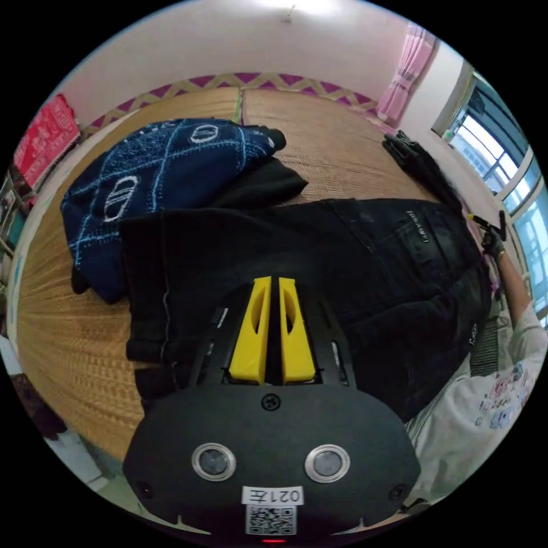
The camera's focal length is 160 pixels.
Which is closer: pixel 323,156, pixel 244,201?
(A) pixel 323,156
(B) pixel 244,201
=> (B) pixel 244,201
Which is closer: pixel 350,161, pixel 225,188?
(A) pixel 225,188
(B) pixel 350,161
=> (A) pixel 225,188
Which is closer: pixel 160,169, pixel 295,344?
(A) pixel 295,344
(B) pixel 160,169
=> (A) pixel 295,344
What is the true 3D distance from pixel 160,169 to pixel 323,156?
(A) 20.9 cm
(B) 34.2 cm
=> (B) 34.2 cm
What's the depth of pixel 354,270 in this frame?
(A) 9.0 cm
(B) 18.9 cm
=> (B) 18.9 cm
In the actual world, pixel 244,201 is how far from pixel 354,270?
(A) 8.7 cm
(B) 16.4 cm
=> (B) 16.4 cm
